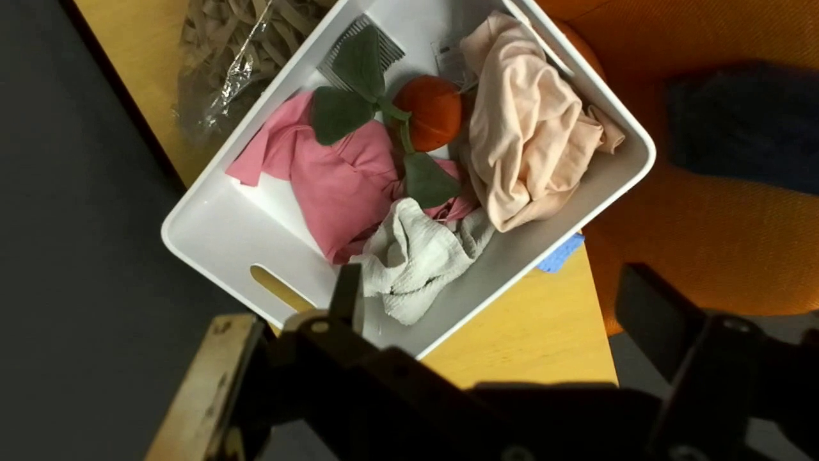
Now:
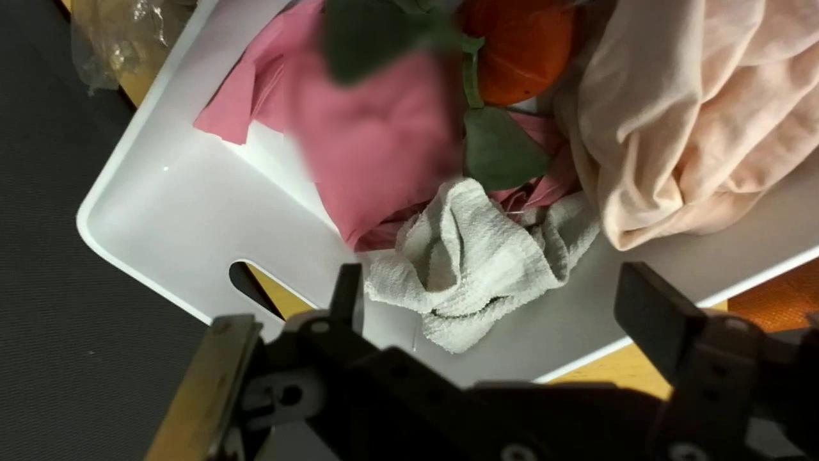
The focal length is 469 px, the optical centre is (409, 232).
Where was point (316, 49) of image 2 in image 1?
[307, 122]
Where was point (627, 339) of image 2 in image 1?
[510, 283]
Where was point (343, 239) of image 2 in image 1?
[323, 254]
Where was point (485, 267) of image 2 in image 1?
[423, 252]
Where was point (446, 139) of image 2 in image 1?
[393, 177]
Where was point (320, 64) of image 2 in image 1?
[310, 131]
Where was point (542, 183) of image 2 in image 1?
[456, 202]
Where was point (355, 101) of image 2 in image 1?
[333, 154]
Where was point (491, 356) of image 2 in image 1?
[432, 318]
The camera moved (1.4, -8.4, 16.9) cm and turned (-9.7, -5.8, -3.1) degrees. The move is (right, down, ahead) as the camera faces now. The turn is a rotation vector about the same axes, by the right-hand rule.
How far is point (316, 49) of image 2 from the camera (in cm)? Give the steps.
Match in image 1: (307, 122)
Lens distortion: small
Without the rotation = (307, 122) rotated by (9.7, 5.8, 3.1) degrees = (360, 32)
Shift in x = 360 - 316 = 44 px
Pixels from centre = 360 - 409 = -49 px
Depth = (focal length · move right - pixels from centre · move ahead) / shift = (469 · 1.4 - (-49) · 16.9) / 44 = (656.6 - (-828.1)) / 44 = 1484.7 / 44 = 33.7 cm
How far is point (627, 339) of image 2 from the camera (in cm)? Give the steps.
Match in image 1: (510, 283)
Lens distortion: small
Without the rotation = (510, 283) rotated by (9.7, 5.8, 3.1) degrees = (560, 210)
Shift in y = 210 - 339 = -129 px
Pixels from centre = 210 - 232 = -22 px
Depth = (focal length · move down - pixels from centre · move ahead) / shift = (469 · (-8.4) - (-22) · 16.9) / (-129) = (-3939.6 - (-371.8)) / (-129) = -3567.8 / (-129) = 27.7 cm
